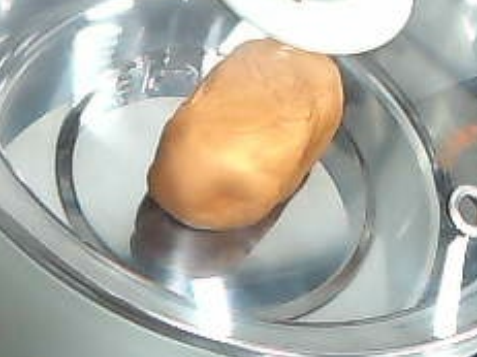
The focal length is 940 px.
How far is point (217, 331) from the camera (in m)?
0.246
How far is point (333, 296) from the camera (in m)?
0.398
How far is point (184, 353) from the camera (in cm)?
24.9
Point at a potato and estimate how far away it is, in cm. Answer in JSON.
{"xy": [244, 139], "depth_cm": 33.4}
